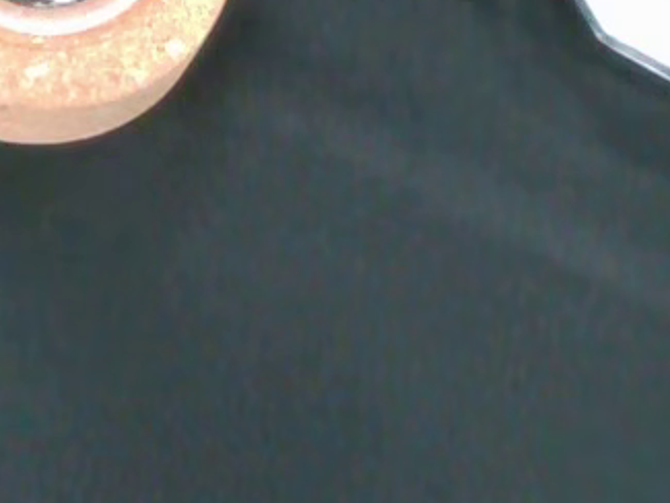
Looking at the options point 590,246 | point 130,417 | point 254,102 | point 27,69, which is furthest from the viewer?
point 590,246

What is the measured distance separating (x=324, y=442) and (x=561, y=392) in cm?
5.9

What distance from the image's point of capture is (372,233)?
0.287m

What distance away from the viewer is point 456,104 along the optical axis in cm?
30.0

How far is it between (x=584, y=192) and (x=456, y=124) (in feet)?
0.118

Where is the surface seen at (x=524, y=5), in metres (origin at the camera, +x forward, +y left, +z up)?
(0.311, -0.047, 0.061)

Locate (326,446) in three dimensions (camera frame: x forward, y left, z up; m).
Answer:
(0.275, 0.002, -0.043)

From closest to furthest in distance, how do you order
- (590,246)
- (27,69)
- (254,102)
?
(27,69) < (254,102) < (590,246)

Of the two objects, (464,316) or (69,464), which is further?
(464,316)

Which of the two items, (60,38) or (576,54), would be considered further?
(576,54)

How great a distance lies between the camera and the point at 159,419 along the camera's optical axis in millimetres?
264

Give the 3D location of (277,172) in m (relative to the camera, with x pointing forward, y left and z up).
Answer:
(0.283, 0.013, 0.018)

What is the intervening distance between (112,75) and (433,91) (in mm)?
85

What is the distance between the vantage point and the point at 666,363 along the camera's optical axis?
0.306 meters

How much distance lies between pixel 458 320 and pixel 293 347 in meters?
0.040

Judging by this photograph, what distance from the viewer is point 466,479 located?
284mm

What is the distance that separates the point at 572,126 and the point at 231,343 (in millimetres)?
102

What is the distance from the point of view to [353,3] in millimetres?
296

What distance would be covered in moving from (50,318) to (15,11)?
0.209 feet

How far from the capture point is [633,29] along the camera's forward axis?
311 mm

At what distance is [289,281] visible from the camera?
279mm

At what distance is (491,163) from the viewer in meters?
0.301
